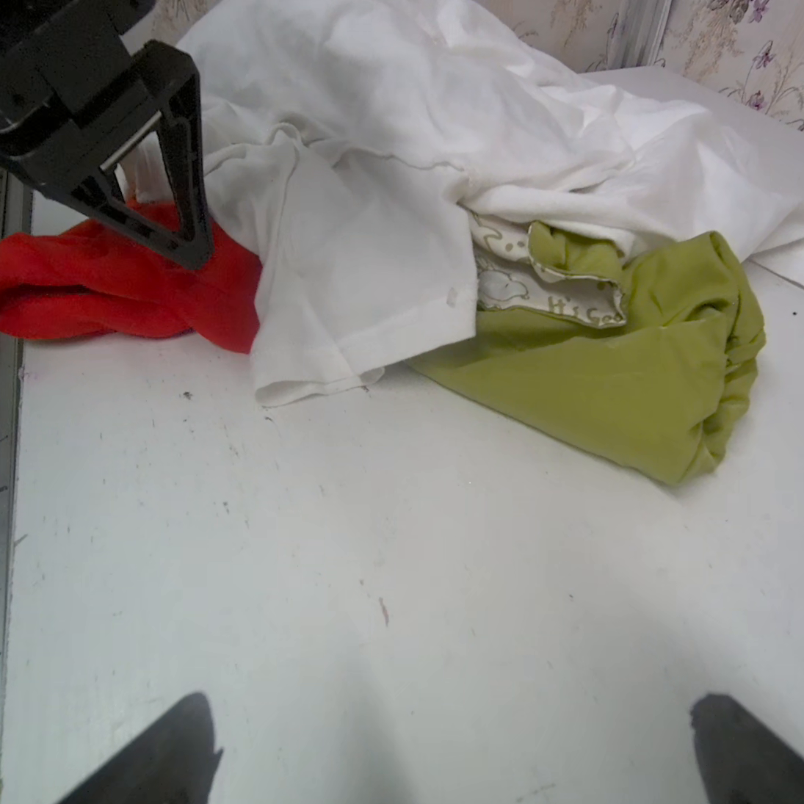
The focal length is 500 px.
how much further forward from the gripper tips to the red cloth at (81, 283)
18 cm in the pointing direction.
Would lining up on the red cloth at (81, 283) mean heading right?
No.
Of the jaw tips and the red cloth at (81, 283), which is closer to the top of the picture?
The red cloth at (81, 283) is nearer the top of the picture than the jaw tips.
